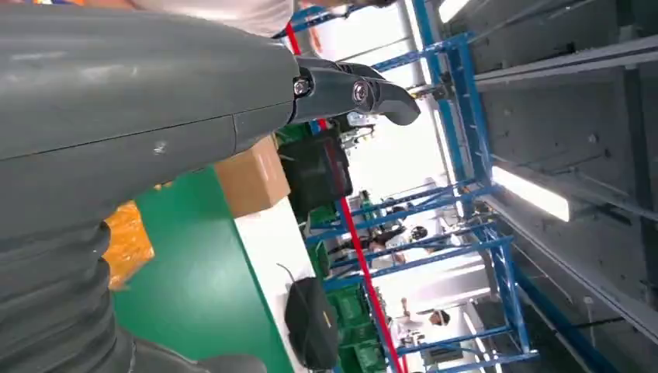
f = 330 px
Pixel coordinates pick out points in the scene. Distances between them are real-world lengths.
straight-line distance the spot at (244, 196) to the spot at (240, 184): 3.1 centimeters
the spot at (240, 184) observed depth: 80.6 centimeters
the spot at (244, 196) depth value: 81.2 centimeters
